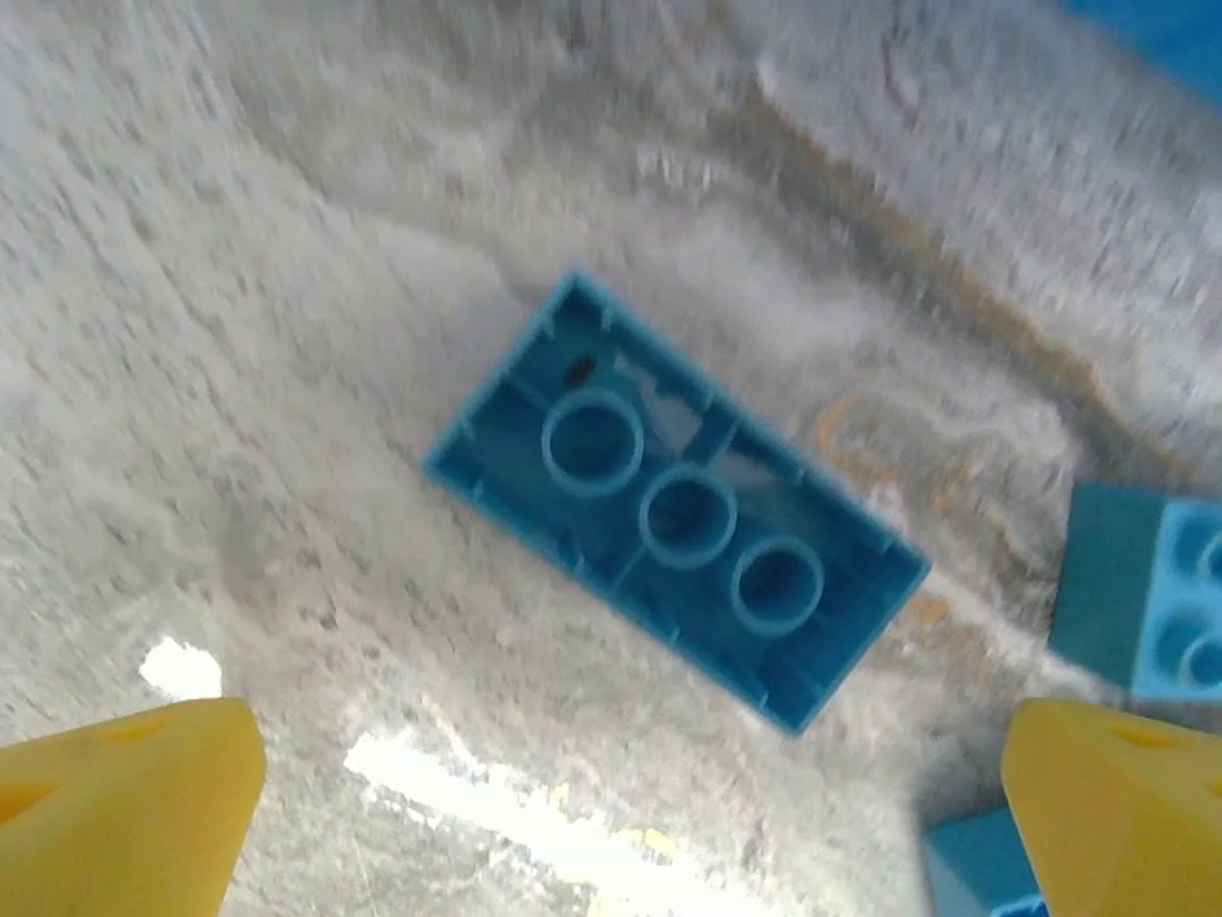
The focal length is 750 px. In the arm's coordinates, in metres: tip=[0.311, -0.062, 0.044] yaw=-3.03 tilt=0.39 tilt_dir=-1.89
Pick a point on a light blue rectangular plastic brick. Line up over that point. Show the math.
Light blue rectangular plastic brick: at (678, 526)
Spot straight below the gripper: (599, 656)
Error right in the picture ≈ 0.010 m
Error up in the picture ≈ 0.024 m
Picture right, in the arm's axes = (cos(yaw), sin(yaw)) = (cos(-3.03), sin(-3.03)) = (-0.994, -0.111)
Picture up, in the arm's axes = (-sin(yaw), cos(yaw)) = (0.111, -0.994)
Move = error right · picture right + error up · picture up = 0.010 · (-0.994, -0.111) + 0.024 · (0.111, -0.994) = (-0.007, -0.025) m
New position = tip + move = (0.311, -0.062) + (-0.007, -0.025) = (0.304, -0.087) m
Length of the move = √((-0.007)² + (-0.025)²) = 0.026 m
Lined up to begin with (within 0.02 m)? 0.026 ≥ 0.02, so no
